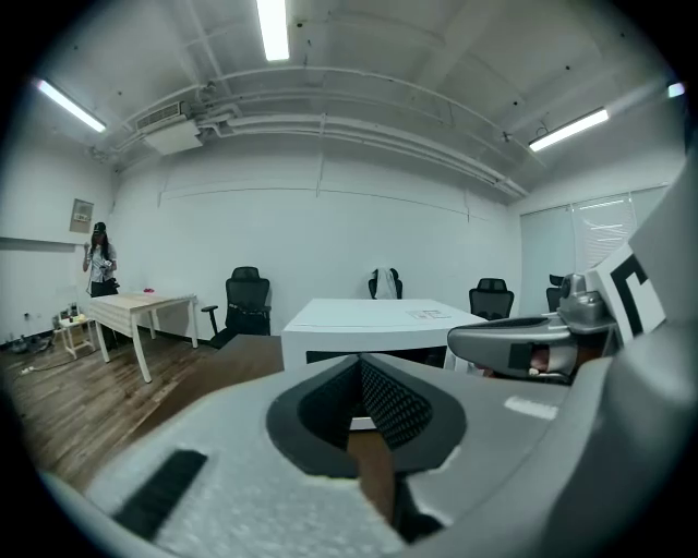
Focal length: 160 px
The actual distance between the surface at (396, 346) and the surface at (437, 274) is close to 2.29 m.
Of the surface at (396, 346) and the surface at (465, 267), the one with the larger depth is the surface at (465, 267).
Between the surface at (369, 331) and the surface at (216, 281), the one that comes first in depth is the surface at (369, 331).
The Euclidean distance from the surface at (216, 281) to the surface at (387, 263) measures 2.23 m.
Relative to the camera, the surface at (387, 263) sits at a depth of 2.11 m.
